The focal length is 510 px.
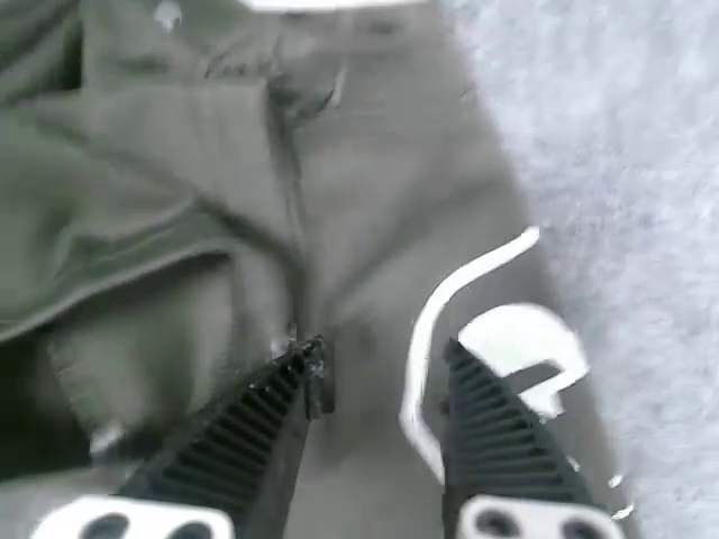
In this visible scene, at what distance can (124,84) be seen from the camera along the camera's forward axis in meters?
0.139

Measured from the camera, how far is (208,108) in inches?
5.55

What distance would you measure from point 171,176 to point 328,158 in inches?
1.76

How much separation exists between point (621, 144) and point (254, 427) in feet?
0.487

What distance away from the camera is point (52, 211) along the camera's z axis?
5.50 inches

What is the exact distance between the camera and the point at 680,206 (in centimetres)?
17.8

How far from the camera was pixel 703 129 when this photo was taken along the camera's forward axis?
175mm

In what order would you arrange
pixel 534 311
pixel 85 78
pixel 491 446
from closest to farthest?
pixel 491 446 < pixel 85 78 < pixel 534 311

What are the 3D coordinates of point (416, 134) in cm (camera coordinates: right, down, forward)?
(1.8, -3.9, 15.1)

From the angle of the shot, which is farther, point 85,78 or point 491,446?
point 85,78

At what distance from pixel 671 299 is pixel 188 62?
7.06 inches

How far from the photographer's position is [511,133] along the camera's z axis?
6.44 inches

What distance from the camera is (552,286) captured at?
17.5cm

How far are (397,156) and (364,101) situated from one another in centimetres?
1.8

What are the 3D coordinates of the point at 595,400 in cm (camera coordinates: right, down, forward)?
(8.8, 5.0, 18.7)

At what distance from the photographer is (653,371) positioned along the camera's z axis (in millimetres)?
190

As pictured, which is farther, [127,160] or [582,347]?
[582,347]

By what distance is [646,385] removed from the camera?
19.0 cm

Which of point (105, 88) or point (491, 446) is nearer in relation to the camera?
point (491, 446)

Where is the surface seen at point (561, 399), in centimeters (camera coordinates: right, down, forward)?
(7.4, 4.8, 18.4)

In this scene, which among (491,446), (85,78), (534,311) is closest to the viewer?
(491,446)

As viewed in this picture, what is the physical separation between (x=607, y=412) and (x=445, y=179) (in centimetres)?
11.0
